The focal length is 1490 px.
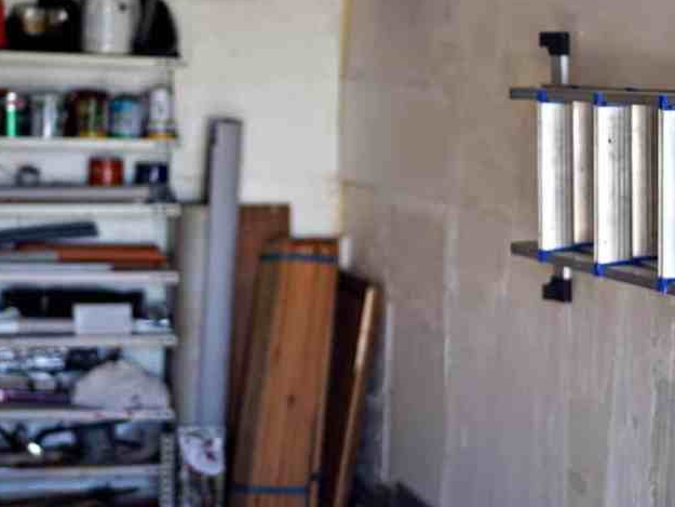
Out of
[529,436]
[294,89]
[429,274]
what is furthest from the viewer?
[294,89]

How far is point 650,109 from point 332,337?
8.39 feet

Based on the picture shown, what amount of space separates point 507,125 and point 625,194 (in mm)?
1065

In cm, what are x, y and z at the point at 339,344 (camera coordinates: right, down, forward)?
(1, 34, 558)

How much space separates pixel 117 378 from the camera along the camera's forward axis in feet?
18.0

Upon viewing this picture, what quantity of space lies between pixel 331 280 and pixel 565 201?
2.10 metres

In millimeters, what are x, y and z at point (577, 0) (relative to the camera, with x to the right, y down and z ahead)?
(619, -652, 3803)

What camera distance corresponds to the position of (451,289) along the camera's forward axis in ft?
15.5

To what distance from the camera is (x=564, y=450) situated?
12.9ft

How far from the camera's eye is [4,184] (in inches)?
219

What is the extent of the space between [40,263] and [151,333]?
47cm

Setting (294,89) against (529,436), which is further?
(294,89)

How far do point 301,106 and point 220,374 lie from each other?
3.63 ft

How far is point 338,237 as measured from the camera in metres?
5.91

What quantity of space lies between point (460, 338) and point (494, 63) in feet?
2.92

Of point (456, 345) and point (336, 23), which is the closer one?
point (456, 345)

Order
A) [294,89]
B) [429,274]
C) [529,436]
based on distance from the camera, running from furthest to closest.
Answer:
[294,89]
[429,274]
[529,436]

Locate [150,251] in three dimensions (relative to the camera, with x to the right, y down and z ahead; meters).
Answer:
(-0.69, -0.01, 5.55)

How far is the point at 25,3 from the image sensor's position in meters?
5.50

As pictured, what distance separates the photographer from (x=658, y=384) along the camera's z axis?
11.2 ft

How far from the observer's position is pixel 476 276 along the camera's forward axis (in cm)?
451

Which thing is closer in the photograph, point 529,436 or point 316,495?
point 529,436

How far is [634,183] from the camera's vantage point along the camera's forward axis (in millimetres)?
3137
